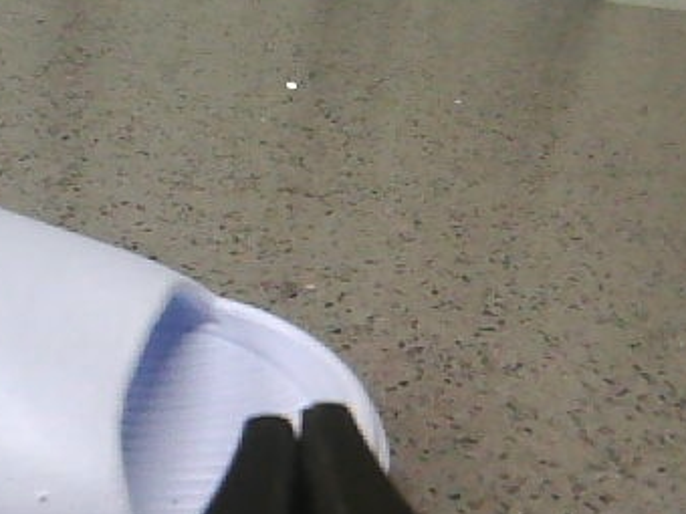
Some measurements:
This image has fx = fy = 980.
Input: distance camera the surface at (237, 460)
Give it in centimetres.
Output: 10.0 centimeters.
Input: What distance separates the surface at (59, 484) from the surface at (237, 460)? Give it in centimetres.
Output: 6.6 centimeters.
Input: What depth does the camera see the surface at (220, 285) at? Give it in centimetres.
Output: 27.8 centimeters.
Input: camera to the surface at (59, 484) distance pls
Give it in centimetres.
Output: 15.4 centimeters.
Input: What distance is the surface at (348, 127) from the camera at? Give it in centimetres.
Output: 38.5 centimeters.
